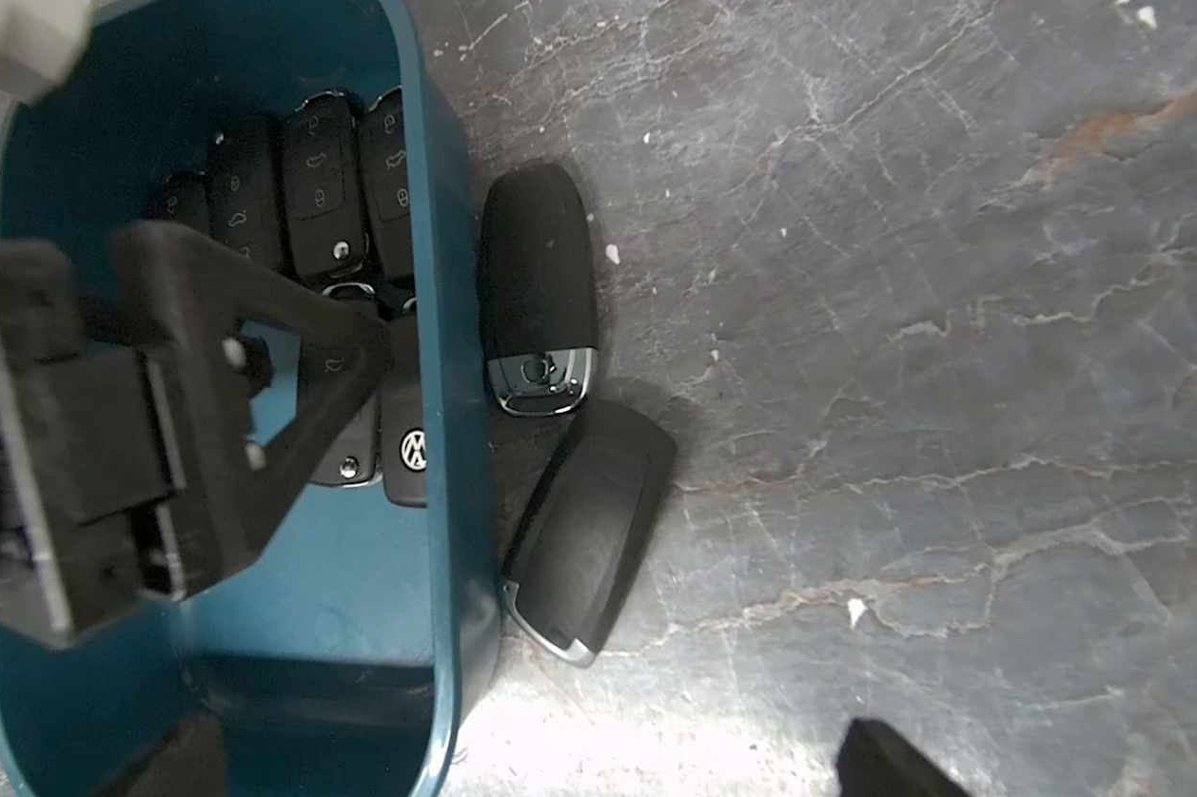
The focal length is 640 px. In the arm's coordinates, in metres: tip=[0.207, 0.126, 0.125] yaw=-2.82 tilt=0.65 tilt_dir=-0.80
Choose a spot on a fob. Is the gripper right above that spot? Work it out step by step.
Fob: at (535, 283)
Going straight down, the gripper lands at: (657, 594)
Error right in the image ≈ -0.035 m
Error up in the image ≈ 0.093 m
Image right, in the arm's axes = (cos(yaw), sin(yaw)) = (cos(-2.82), sin(-2.82)) = (-0.949, -0.316)
Image up, in the arm's axes = (-sin(yaw), cos(yaw)) = (0.316, -0.949)
Move = error right × image right + error up × image up = -0.035 × (-0.949, -0.316) + 0.093 × (0.316, -0.949) = (0.063, -0.077) m
Goal = tip + move = (0.207, 0.126) + (0.063, -0.077) = (0.270, 0.049) m
Length of the move = √(0.063² + (-0.077)²) = 0.099 m
Lined up (within 0.02 m)? 0.099 ≥ 0.02, so no
